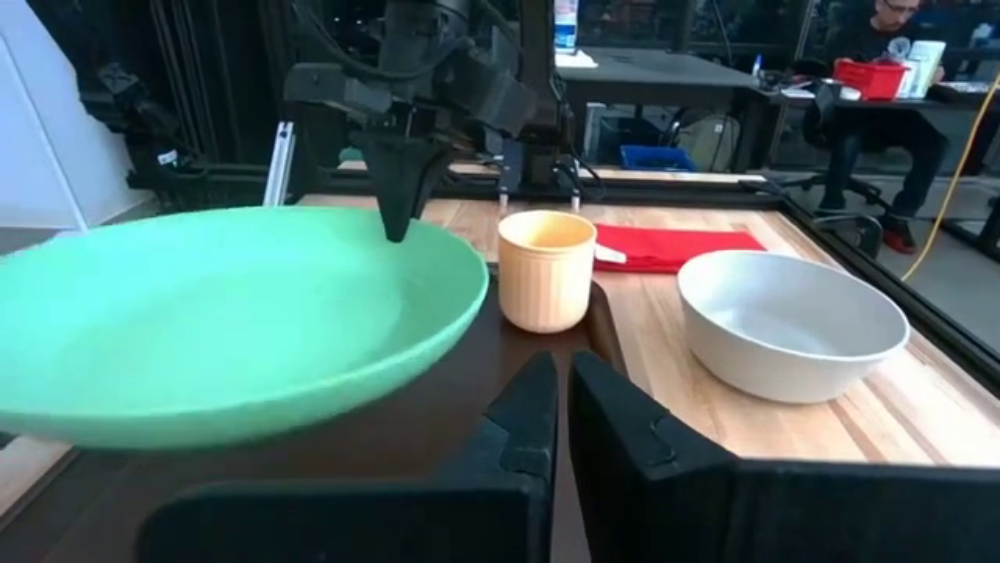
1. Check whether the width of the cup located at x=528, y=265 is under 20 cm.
yes
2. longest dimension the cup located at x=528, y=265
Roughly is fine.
Around 11 cm long.
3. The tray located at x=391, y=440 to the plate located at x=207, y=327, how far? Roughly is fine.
They're about 14 cm apart.
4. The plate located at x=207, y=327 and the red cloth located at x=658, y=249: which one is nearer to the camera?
Going with the plate.
